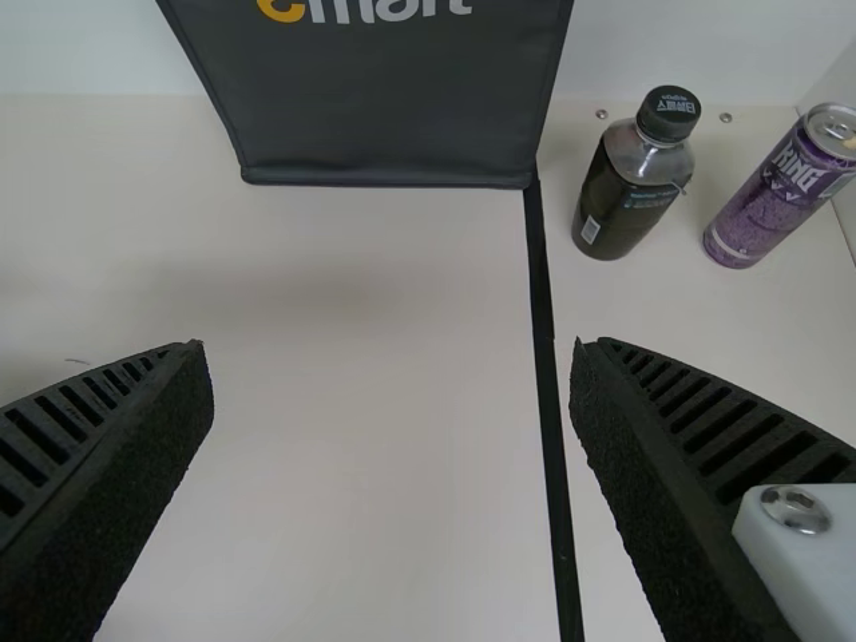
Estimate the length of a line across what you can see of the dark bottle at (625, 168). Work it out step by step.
True span ≈ 7.2 cm
Edge pixels: (594, 156), (681, 189)
Apparent span = √((681 - 594)² + (189 - 156)²) = 93 px
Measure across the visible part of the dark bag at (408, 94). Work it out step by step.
True span ≈ 29.4 cm
Edge pixels: (209, 94), (550, 94)
Apparent span = 550 - 209 = 341 px
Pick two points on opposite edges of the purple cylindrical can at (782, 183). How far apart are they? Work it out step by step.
True span ≈ 5.3 cm
Edge pixels: (761, 165), (814, 210)
Apparent span = √((814 - 761)² + (210 - 165)²) = 70 px
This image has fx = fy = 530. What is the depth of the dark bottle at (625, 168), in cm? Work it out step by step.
Depth = focal length · true span / apparent span = 530 · 7.2 / 93 = 41.0 cm
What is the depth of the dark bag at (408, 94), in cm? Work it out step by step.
Depth = focal length · true span / apparent span = 530 · 29.4 / 341 = 45.7 cm
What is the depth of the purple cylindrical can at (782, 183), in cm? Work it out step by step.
Depth = focal length · true span / apparent span = 530 · 5.3 / 70 = 40.1 cm
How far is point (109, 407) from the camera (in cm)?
8.8
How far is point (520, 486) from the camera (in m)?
0.42
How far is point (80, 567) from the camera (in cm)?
6.9
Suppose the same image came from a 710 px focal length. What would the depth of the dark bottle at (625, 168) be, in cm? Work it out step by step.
Depth = focal length · true span / apparent span = 710 · 7.2 / 93 = 55.0 cm
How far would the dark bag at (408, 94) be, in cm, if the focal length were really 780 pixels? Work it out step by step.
Depth = focal length · true span / apparent span = 780 · 29.4 / 341 = 67.2 cm
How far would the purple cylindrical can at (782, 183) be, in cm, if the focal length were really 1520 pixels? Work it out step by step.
Depth = focal length · true span / apparent span = 1520 · 5.3 / 70 = 115.1 cm
